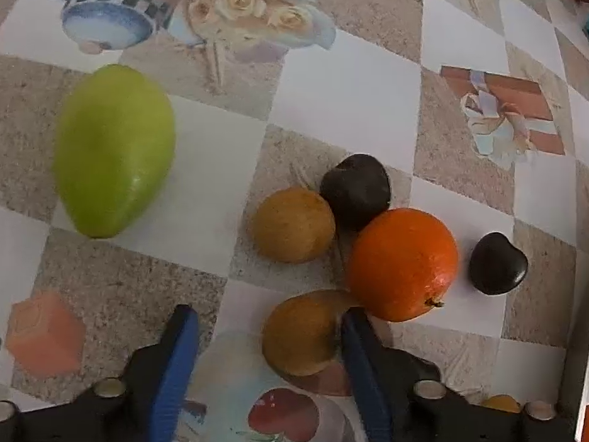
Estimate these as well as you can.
Query: If I'm facing the camera, should I look to my right or left of the brown round fruit at x=291, y=225 to find the green mango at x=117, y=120?
A. left B. right
Result: B
Query: If the green mango were pushed to the left in the image, would it end up nearer the photo's centre?
A. no B. yes
Result: A
